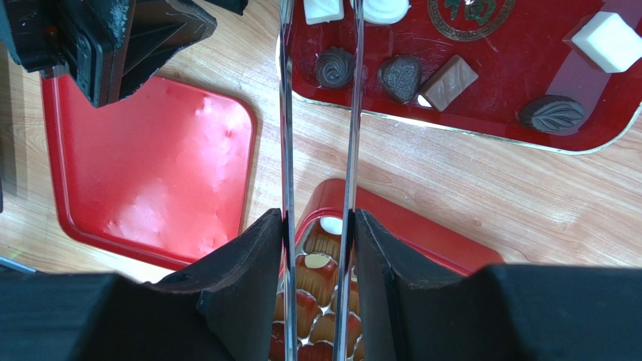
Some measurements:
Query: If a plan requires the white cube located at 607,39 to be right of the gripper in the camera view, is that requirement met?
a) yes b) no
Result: a) yes
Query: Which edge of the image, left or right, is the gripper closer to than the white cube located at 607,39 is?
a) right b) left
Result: b) left
